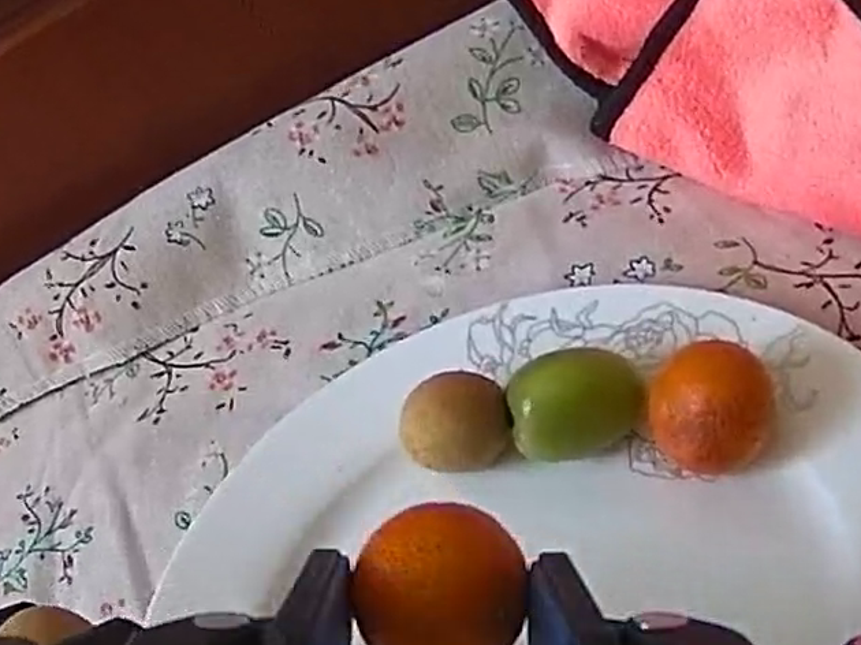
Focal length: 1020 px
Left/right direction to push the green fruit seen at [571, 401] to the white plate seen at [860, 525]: right.
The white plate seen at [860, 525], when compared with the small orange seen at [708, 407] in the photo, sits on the right.
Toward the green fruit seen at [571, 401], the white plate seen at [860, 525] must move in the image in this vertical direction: up.
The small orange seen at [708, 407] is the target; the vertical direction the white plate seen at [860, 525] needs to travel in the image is up.
